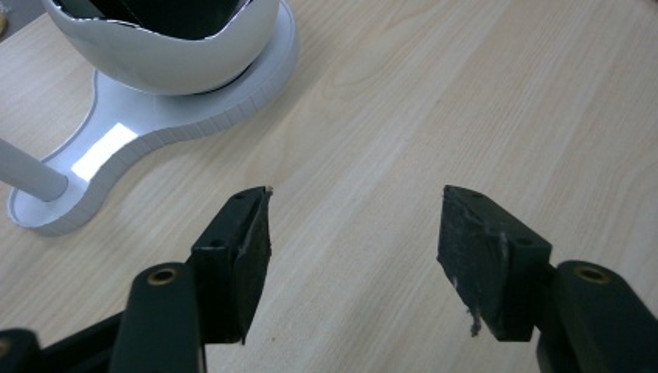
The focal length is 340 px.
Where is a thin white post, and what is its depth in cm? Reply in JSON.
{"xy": [25, 174], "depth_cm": 19.7}
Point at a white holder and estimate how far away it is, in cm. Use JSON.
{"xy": [146, 126], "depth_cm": 23.0}
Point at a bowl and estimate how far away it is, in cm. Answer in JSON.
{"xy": [171, 47], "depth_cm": 17.4}
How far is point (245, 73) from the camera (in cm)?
23.8
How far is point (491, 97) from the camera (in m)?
0.220
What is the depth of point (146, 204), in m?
0.215
